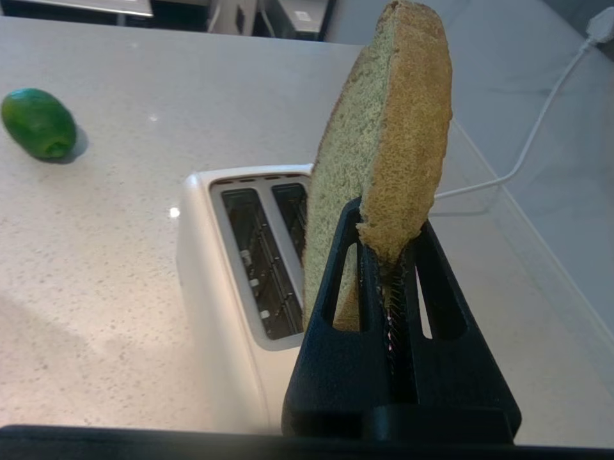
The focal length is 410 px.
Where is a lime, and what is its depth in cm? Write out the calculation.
Location: (36, 117)
Opposite edges: (18, 143), (59, 102)
Size in the image = sqrt((59 - 18)^2 + (143 - 102)^2) = 58 px
Physical size: about 6.2 cm
Distance = focal length * physical size / size in the image = 410 * 6.2 / 58 = 43.8 cm
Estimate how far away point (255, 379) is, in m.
0.251
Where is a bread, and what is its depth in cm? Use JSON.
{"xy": [394, 123], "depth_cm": 8.8}
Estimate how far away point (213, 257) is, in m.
0.293
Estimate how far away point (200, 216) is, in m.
0.310
